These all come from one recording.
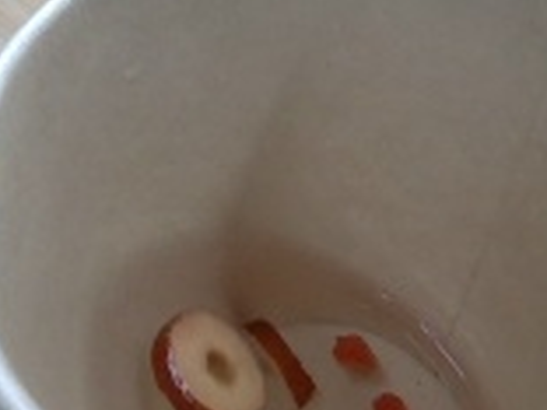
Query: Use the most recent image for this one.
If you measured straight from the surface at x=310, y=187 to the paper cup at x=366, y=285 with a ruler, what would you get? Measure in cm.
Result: 2.9
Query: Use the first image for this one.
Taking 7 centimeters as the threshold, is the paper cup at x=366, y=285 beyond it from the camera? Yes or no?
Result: yes
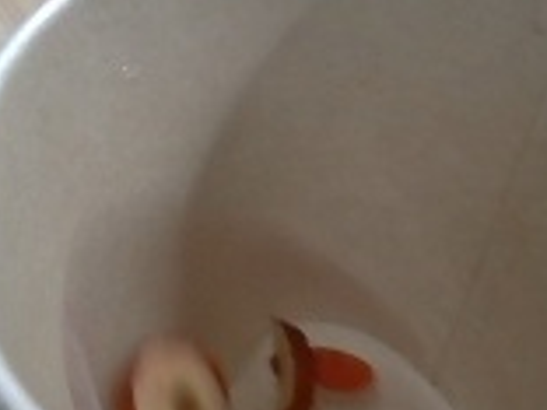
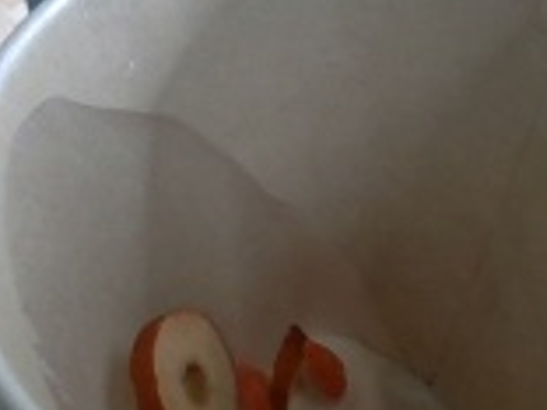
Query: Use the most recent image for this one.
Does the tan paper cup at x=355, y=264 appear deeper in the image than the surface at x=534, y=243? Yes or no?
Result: yes
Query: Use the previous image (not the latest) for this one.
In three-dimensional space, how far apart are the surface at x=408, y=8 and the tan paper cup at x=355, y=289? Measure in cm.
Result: 6.8
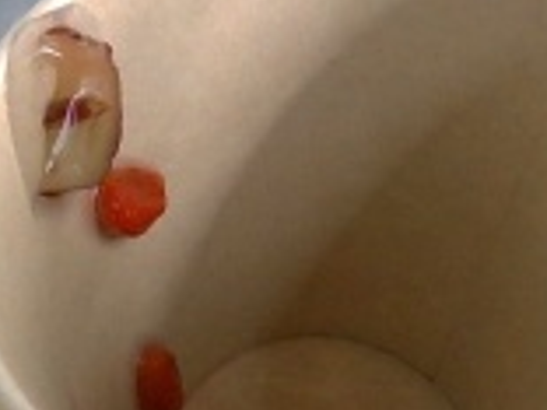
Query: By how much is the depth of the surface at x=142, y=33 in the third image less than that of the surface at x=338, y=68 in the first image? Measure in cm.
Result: 2.1
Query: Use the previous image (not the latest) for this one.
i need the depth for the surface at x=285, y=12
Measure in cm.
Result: 10.4
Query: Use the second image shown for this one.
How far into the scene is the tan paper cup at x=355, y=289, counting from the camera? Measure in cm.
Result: 15.5
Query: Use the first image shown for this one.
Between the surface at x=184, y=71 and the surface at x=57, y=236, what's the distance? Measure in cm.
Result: 2.8
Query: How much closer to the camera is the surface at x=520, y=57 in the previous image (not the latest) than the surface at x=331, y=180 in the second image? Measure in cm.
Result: 3.7
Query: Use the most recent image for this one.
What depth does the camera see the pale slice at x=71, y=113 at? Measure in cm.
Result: 8.6
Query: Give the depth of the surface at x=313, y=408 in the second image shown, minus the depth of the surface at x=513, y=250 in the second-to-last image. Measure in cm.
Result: 3.6
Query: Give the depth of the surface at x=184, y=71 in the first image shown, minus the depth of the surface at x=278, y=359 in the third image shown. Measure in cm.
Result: -5.7
